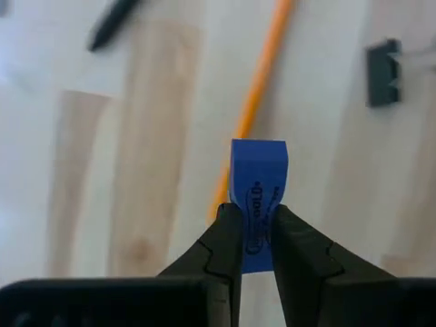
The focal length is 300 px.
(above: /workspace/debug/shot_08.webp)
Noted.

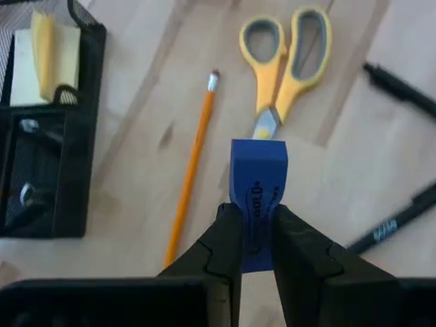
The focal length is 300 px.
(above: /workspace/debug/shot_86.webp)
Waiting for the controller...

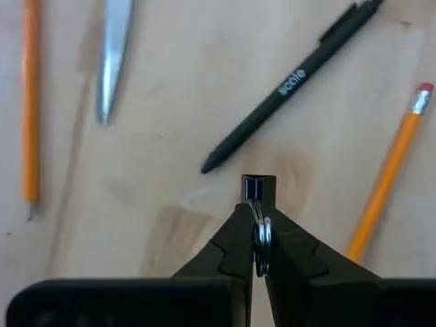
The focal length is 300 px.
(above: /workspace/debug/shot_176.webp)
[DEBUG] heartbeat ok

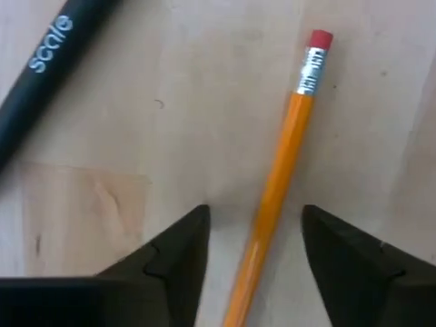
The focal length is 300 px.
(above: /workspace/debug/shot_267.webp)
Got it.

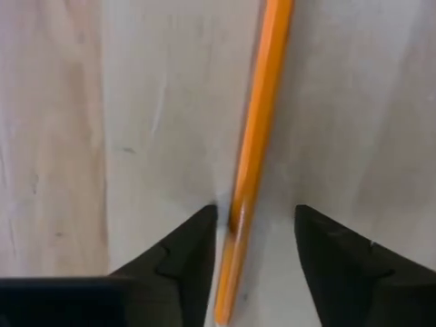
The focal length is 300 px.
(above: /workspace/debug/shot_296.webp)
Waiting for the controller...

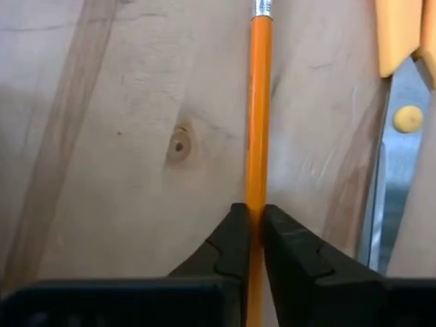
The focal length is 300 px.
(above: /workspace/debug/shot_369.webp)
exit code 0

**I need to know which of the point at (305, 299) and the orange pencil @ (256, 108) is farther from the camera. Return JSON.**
{"answer": "orange pencil @ (256, 108)"}

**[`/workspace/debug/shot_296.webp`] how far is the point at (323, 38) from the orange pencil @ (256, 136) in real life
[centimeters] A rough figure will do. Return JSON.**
{"answer_cm": 3}

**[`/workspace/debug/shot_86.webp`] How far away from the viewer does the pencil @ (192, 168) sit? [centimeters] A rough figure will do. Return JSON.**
{"answer_cm": 25}

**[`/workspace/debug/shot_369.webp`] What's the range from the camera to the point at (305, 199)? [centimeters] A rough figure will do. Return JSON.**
{"answer_cm": 10}

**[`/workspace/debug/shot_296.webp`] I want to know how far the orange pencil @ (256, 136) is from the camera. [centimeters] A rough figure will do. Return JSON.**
{"answer_cm": 9}

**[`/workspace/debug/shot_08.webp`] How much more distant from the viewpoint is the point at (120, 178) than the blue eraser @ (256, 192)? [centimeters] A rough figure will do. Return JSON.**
{"answer_cm": 10}

